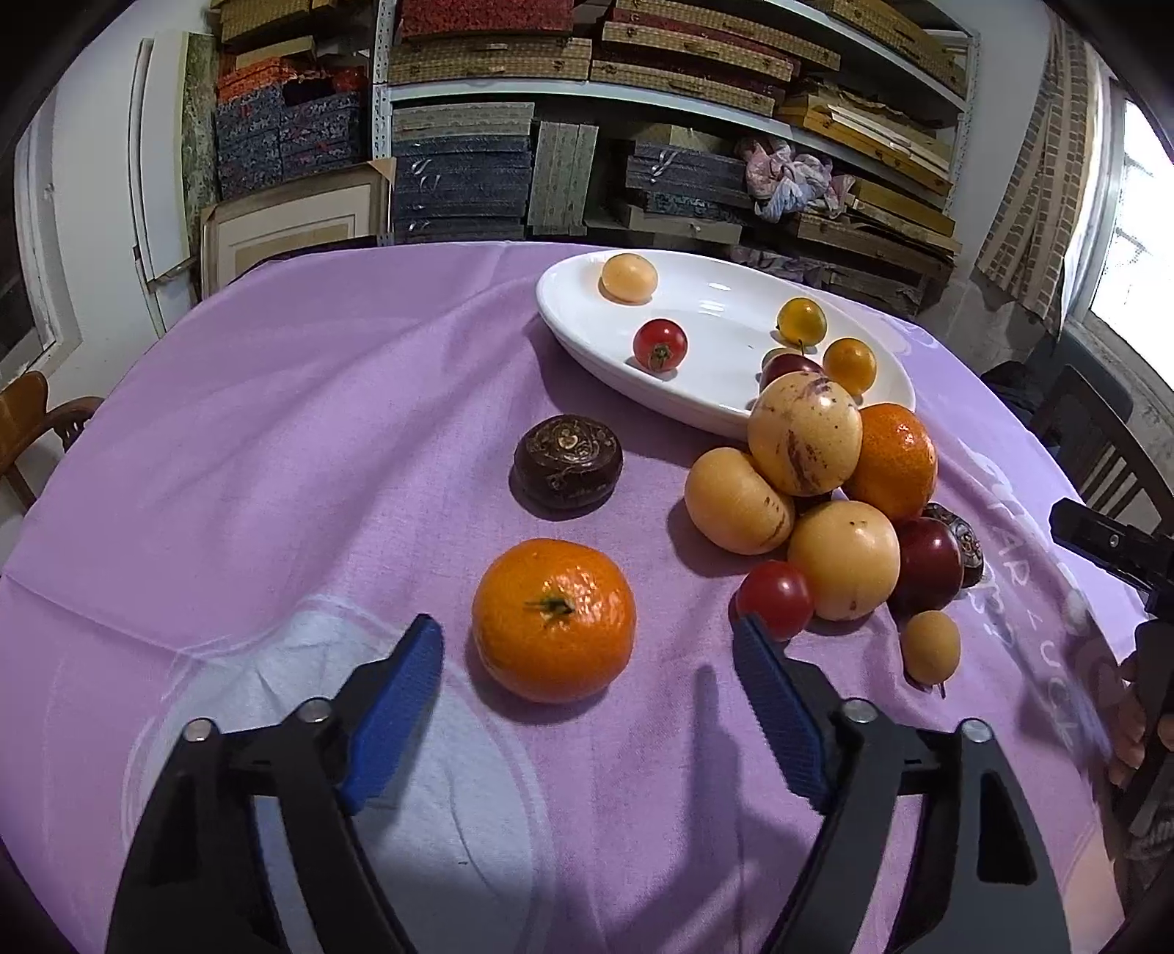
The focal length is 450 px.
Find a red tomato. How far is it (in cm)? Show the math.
Position in the image: (658, 346)
Edge pixels: (641, 327), (678, 364)
Size in the image = sqrt((678 - 641)^2 + (364 - 327)^2) = 52 px
Real size: about 2.8 cm
Distance from the camera = focal length * real size / size in the image = 450 * 2.8 / 52 = 24.2 cm
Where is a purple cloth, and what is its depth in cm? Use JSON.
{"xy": [320, 435], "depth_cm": 19.6}
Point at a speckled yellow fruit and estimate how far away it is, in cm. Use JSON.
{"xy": [805, 428], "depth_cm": 13.7}
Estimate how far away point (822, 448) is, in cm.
13.6
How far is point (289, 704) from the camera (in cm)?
10.3
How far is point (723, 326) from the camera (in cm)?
31.5
